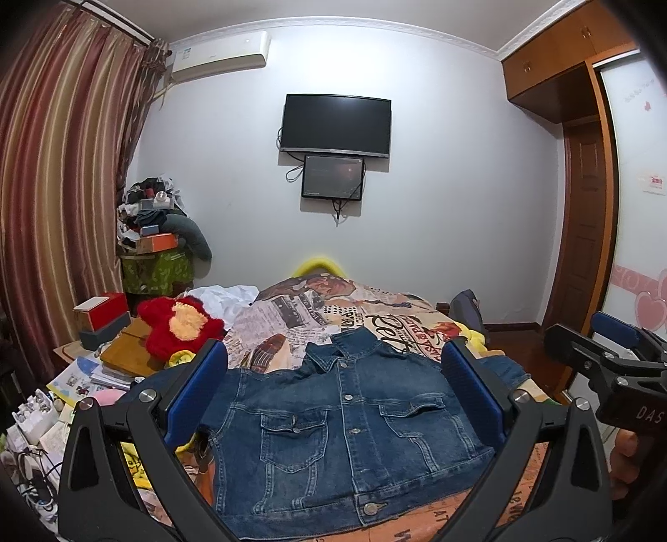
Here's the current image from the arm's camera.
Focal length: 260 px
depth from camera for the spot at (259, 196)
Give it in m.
1.747
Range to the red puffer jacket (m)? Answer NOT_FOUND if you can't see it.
NOT_FOUND
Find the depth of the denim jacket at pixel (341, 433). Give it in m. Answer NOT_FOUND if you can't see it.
0.372
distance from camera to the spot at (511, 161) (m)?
1.623
